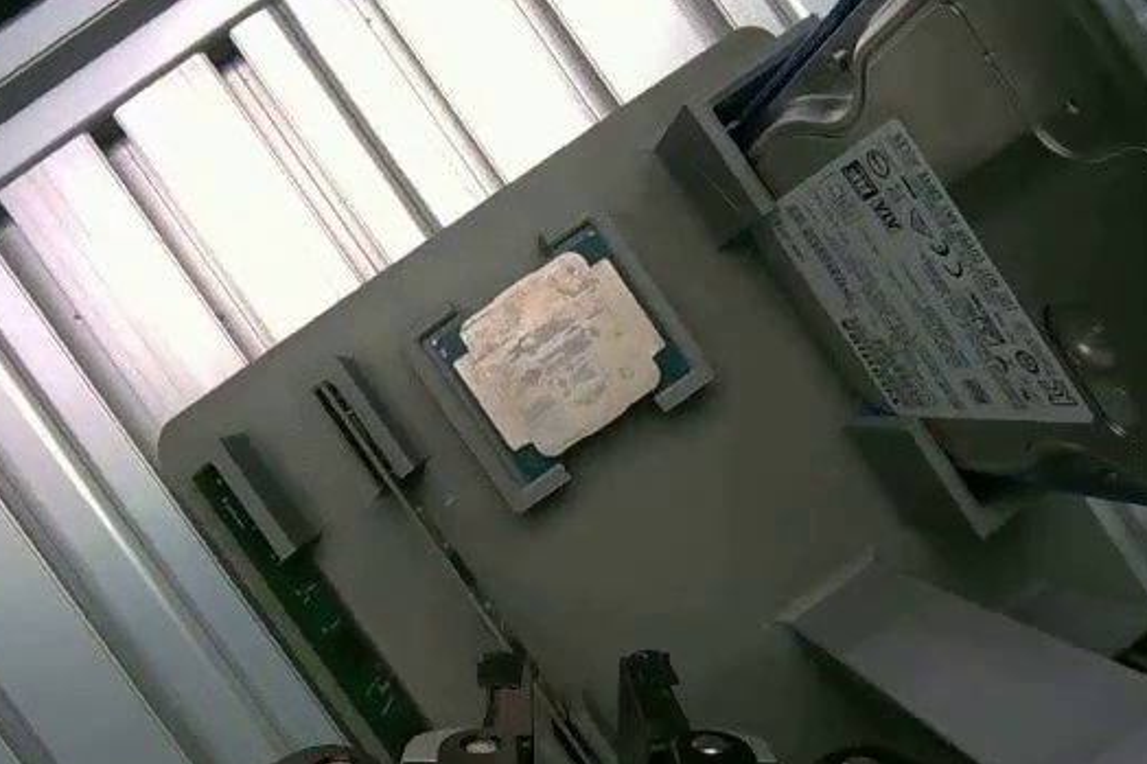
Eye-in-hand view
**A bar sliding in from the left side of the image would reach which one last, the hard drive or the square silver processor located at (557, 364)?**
the hard drive

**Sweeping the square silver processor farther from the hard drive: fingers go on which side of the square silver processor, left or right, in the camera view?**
right

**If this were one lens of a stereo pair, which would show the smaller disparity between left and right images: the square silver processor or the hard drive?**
the square silver processor

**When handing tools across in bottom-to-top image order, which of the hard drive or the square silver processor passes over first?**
the square silver processor

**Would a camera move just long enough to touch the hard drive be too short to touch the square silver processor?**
yes

